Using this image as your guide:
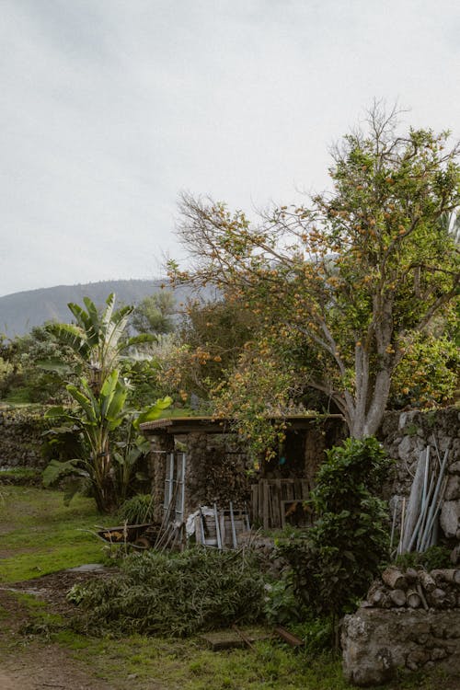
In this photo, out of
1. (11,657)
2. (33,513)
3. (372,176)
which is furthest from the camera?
(33,513)

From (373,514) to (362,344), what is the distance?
4231mm

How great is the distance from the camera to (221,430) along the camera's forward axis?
12.8 m

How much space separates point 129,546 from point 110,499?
490cm

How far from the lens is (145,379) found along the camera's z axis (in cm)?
2109

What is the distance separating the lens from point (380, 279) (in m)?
10.3

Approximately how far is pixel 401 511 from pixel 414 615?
271 centimetres

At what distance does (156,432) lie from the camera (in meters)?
15.6

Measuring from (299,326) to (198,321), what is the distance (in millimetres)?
10832

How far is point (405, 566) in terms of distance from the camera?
295 inches

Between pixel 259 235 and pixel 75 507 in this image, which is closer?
pixel 259 235

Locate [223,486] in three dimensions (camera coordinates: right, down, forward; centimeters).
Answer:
(-14, 287, 1300)

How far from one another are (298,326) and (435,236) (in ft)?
9.10

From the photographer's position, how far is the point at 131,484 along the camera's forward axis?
18.4 m

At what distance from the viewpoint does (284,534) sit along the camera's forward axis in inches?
422

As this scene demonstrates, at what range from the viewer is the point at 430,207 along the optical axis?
33.9 ft

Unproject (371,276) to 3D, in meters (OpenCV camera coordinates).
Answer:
(2.21, -1.07, 10.00)

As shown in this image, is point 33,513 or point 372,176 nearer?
point 372,176

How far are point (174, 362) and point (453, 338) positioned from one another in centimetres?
662

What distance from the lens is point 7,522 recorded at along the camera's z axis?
18.1 meters

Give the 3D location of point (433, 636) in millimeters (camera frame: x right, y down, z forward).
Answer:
(1999, 2856, 6270)

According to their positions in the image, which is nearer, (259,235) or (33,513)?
(259,235)

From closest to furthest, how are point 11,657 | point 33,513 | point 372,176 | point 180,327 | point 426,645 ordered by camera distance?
point 426,645 → point 11,657 → point 372,176 → point 33,513 → point 180,327
